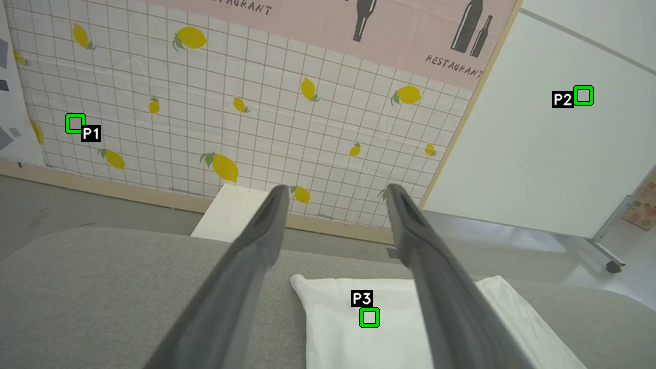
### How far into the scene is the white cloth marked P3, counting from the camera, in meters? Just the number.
0.294

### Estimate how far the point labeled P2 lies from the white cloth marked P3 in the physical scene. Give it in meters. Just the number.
1.238

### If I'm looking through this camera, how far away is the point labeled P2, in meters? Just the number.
0.931

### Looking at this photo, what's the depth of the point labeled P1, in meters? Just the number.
0.720

